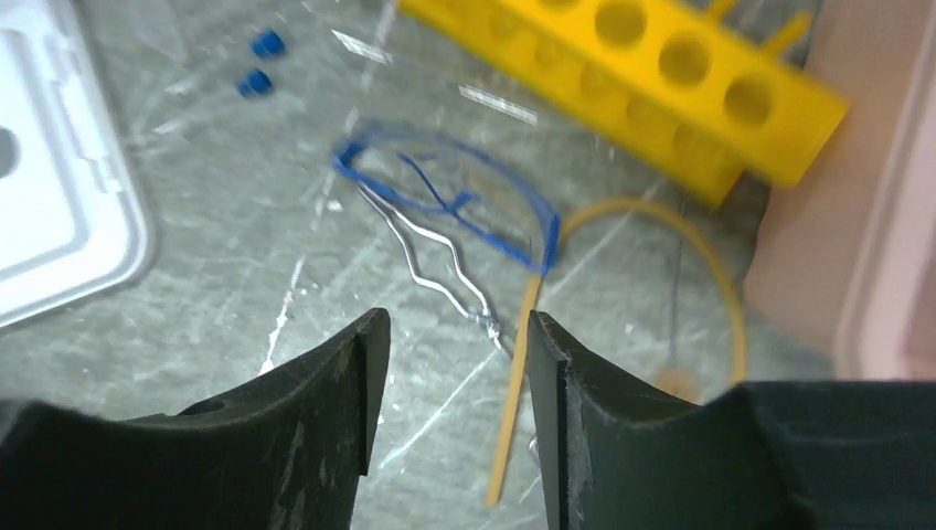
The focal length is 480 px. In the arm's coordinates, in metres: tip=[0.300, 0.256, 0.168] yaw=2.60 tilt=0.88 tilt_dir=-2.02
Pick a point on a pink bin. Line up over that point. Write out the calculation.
Pink bin: pixel (833, 251)
Going straight down, the gripper lands at: (495, 292)
Offset right in the picture ≈ 0.138 m
Offset up in the picture ≈ 0.023 m
Picture right, in the arm's axes = (cos(yaw), sin(yaw)) = (cos(2.60), sin(2.60)) = (-0.857, 0.516)
Picture up, in the arm's axes = (-sin(yaw), cos(yaw)) = (-0.516, -0.857)
Move = offset right · picture right + offset up · picture up = 0.138 · (-0.857, 0.516) + 0.023 · (-0.516, -0.857) = (-0.130, 0.051) m
Target = tip + move = (0.300, 0.256) + (-0.130, 0.051) = (0.170, 0.307) m
Distance to move = √((-0.130)² + 0.051²) = 0.140 m
Already lined up (within 0.02 m)? 0.140 ≥ 0.02, so no
